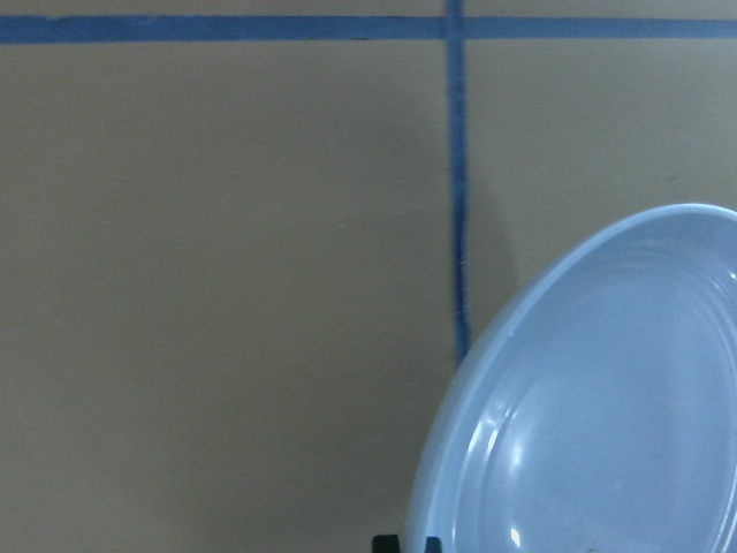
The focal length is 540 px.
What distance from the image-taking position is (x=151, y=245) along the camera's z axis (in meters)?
0.216

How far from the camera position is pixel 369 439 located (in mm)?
264

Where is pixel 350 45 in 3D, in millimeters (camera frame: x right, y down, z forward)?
(-8, -102, 234)

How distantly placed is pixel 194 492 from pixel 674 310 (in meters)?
0.214

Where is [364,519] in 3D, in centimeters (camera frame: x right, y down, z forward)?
(-0.2, 11.9, 26.6)

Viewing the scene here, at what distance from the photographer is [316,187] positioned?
0.238m

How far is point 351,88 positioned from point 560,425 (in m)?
0.164

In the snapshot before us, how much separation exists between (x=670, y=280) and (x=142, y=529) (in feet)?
0.783

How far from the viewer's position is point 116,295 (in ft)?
0.705

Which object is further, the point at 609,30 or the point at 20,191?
the point at 609,30

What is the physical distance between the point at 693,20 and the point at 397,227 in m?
0.227

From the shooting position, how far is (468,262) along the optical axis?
0.275 meters

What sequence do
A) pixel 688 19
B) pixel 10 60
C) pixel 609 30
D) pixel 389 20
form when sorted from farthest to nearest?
pixel 688 19 > pixel 609 30 > pixel 389 20 > pixel 10 60

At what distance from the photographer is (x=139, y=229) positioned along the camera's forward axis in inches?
8.43

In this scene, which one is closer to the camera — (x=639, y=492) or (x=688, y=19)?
(x=639, y=492)

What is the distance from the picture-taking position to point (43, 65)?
0.645ft

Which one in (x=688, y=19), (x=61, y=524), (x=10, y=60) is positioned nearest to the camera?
(x=10, y=60)

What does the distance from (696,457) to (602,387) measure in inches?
2.43

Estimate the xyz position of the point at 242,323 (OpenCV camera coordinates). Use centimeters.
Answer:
(-5.5, 1.9, 23.5)

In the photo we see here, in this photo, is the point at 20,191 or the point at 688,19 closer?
the point at 20,191

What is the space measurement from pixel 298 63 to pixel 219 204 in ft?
0.223

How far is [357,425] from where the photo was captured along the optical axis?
0.855ft

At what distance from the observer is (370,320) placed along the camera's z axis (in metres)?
0.257
